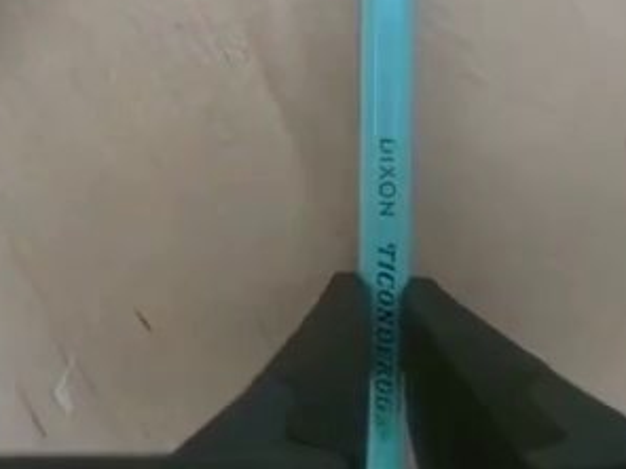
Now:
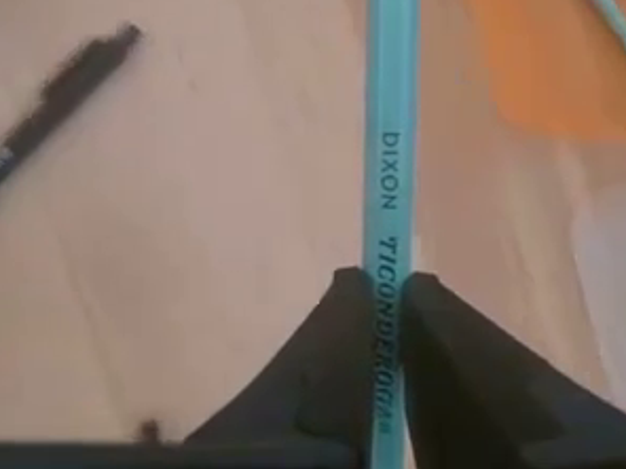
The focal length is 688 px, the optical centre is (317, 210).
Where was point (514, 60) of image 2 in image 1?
out of view
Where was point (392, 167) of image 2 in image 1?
moved
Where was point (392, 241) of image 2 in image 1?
moved
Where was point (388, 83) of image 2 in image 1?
moved
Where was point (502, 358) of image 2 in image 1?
on the gripper
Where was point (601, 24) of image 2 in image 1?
out of view
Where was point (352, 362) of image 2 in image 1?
on the gripper
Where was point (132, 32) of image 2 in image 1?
out of view
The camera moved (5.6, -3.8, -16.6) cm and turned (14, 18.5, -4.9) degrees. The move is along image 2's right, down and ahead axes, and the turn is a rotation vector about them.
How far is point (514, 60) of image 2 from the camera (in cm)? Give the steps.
In image 1: out of view, so can't triangulate
Depth by eye: about 30.9 cm
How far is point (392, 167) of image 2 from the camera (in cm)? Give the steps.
In image 1: it moved, so can't triangulate
Depth by eye: about 9.8 cm
